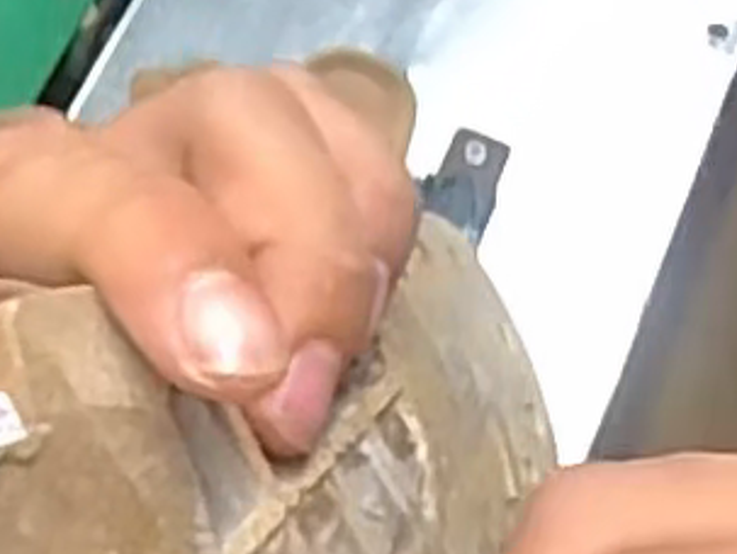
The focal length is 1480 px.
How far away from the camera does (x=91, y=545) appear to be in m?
0.150

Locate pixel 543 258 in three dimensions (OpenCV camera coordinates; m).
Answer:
(0.084, -0.009, 0.712)

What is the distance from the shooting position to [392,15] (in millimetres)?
759

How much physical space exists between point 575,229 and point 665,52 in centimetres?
11.2

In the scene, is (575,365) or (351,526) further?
(575,365)

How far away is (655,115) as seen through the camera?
2.423 ft

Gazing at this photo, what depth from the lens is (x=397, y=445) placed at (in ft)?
0.802

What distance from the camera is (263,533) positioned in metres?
0.187

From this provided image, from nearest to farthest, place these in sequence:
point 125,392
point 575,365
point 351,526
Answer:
point 125,392 < point 351,526 < point 575,365

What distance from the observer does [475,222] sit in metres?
0.707

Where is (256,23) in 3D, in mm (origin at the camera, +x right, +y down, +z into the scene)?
(-57, -130, 753)

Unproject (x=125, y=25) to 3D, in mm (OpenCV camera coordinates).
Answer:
(-124, -128, 749)

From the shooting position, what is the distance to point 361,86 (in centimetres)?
71.4

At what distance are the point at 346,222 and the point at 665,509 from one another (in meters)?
0.057

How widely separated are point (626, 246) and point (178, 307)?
0.566 metres

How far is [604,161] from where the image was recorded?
73.4cm

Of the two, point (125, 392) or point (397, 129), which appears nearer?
point (125, 392)

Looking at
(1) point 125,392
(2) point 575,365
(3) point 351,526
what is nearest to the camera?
(1) point 125,392

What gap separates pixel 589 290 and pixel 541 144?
0.272ft

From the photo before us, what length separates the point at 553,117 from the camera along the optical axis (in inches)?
29.28

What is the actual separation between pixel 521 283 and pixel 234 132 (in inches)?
19.92

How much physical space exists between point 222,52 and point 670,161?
23.1 cm
